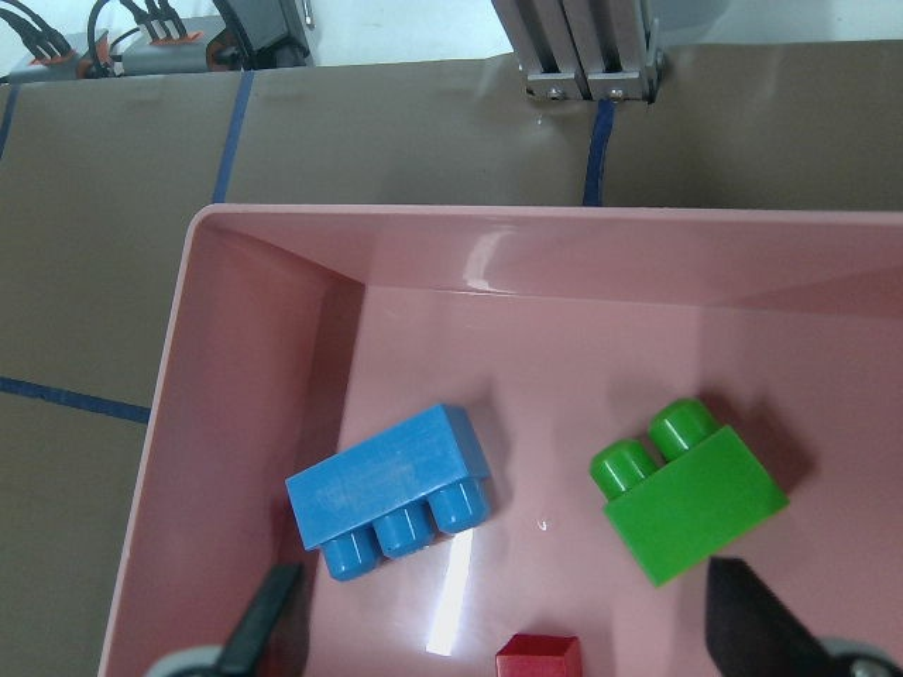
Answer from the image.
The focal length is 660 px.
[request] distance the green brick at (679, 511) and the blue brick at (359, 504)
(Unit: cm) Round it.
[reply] roughly 15 centimeters
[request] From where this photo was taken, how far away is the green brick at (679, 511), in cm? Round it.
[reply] 27 centimeters from the camera.
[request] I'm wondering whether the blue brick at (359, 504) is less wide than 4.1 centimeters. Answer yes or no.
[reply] No.
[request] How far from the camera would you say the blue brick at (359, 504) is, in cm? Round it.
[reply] 32 centimeters from the camera.
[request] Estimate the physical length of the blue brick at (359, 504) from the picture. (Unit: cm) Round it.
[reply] It measures roughly 10 centimeters.
